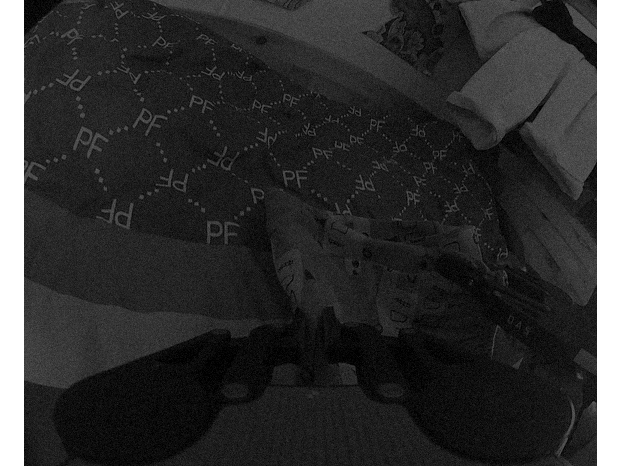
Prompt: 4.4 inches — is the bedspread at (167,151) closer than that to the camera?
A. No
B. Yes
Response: A.

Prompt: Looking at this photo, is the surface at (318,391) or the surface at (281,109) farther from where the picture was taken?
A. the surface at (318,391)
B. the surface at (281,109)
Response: B.

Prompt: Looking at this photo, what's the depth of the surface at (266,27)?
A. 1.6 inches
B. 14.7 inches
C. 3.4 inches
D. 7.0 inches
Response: B.

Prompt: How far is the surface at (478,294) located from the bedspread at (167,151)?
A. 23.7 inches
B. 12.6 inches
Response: B.

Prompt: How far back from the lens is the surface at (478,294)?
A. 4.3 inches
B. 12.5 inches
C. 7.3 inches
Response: C.

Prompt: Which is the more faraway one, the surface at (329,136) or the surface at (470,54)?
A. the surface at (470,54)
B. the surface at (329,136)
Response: A.

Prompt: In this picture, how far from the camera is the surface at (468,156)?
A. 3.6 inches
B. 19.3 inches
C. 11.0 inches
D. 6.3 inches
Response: B.

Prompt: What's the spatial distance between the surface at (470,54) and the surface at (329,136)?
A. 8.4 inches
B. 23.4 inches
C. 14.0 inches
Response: B.

